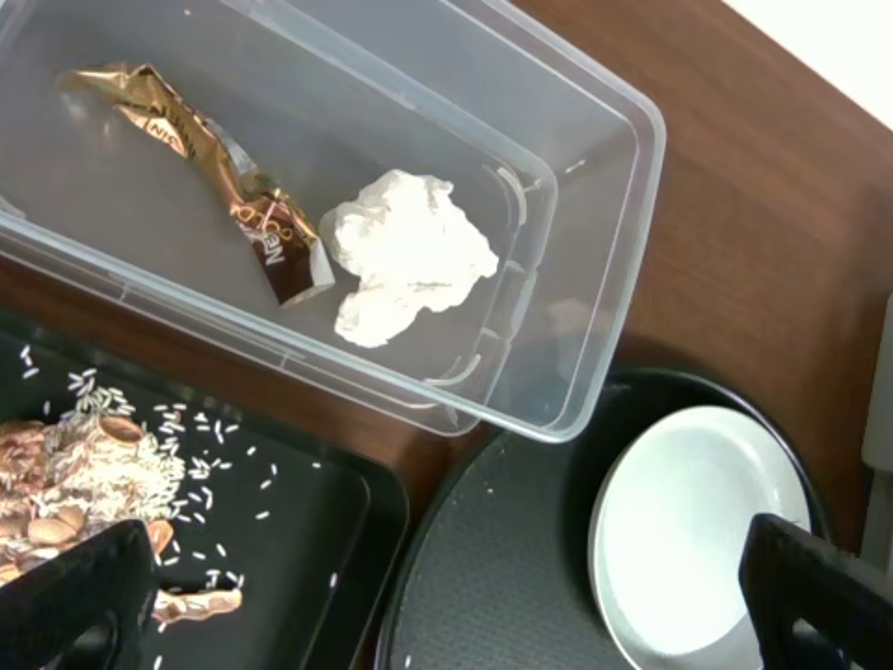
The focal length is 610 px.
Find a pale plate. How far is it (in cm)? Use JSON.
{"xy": [702, 473], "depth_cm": 42.7}
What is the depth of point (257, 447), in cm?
32.0
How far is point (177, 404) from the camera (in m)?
0.307
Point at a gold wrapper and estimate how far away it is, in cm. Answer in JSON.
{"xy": [279, 233], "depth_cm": 30.7}
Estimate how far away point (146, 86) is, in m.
0.283
